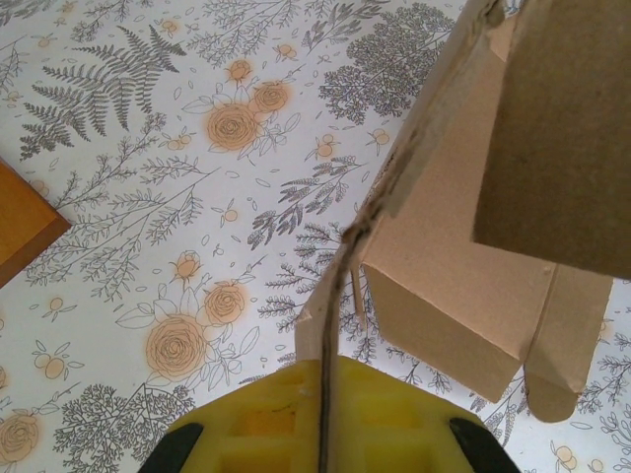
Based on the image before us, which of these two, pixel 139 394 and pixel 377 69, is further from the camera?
pixel 377 69

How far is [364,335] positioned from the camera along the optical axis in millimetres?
260

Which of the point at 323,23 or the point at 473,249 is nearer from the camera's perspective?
the point at 473,249

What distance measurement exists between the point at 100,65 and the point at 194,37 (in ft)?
0.275

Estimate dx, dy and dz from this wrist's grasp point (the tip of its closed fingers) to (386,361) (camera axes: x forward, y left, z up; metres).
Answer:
(0.161, -0.043, -0.048)

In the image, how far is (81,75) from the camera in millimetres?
322

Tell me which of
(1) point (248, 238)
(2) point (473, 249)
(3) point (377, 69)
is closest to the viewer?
(2) point (473, 249)

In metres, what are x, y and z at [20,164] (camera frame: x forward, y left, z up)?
(0.294, 0.231, 0.056)

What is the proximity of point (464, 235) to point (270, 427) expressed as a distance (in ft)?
0.654

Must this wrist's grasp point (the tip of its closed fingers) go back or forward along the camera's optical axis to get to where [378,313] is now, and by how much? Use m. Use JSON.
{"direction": "forward", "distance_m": 0.145}

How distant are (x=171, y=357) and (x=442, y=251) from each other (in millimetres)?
187

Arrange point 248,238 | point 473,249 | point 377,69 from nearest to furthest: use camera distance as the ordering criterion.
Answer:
1. point 473,249
2. point 248,238
3. point 377,69

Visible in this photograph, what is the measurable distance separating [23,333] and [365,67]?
0.328 metres

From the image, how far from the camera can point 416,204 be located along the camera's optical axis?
23.5cm

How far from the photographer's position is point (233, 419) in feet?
0.214

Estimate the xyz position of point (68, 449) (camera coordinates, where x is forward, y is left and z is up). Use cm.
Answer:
(23.3, 15.3, -13.0)

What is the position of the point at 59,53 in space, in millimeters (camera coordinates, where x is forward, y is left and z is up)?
(329, 224, 159)

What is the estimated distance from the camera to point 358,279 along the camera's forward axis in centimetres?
26.2

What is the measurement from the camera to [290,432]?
6.5 cm

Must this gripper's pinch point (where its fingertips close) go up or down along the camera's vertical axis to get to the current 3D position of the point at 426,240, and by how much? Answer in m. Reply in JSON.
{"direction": "up", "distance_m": 0.032}

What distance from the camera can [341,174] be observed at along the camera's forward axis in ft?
0.978

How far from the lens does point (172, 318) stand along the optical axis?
26.0 cm

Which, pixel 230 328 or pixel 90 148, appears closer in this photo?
pixel 230 328

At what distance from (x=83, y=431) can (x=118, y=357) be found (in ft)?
0.152

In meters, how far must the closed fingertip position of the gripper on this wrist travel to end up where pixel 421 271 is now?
0.148

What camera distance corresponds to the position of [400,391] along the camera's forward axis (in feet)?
0.237

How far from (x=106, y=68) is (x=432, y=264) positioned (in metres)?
0.311
